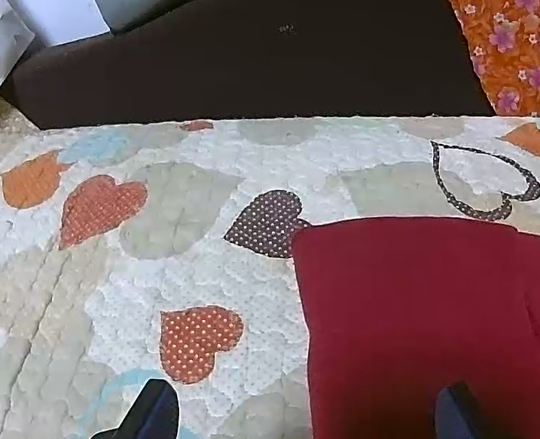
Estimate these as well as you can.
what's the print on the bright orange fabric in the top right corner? It has a floral print with pink-purple and small pale flowers.
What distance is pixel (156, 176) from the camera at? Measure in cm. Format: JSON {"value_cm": 43.7}
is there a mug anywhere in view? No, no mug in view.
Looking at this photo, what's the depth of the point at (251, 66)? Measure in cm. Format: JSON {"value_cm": 53.3}
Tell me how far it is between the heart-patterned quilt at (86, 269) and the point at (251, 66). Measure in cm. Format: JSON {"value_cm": 31.2}
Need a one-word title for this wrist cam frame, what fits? Bedding
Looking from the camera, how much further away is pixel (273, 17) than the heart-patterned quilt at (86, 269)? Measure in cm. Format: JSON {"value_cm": 15.5}
